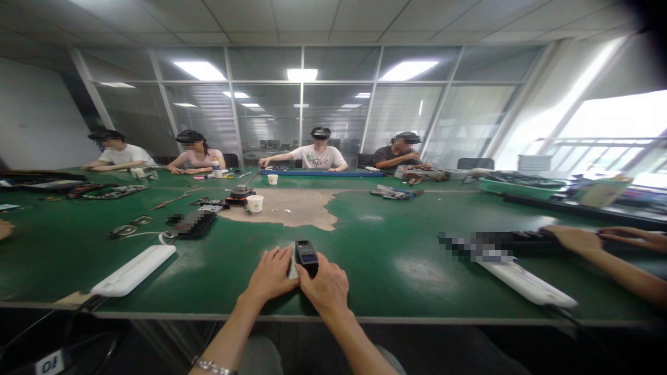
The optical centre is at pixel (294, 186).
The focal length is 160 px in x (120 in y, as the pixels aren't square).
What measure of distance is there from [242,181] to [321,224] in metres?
0.90

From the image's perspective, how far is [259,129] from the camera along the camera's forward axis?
25.856 ft

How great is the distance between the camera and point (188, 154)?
1898 mm

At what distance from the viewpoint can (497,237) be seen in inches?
20.84

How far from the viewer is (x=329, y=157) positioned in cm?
189.5

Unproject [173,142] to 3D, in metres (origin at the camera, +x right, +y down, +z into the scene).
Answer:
(-3.337, -1.624, 4.444)

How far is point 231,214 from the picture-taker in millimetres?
717

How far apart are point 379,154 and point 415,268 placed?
6.326ft

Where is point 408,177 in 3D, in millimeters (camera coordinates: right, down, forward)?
(940, -107, 1334)

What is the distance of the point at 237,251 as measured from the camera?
1.539 ft

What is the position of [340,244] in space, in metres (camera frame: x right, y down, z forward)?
(0.149, 0.243, 0.520)

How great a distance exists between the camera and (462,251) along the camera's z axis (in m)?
0.52

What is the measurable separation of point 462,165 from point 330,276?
127.89 inches

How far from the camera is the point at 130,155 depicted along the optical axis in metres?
2.23

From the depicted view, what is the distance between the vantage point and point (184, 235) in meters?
0.54
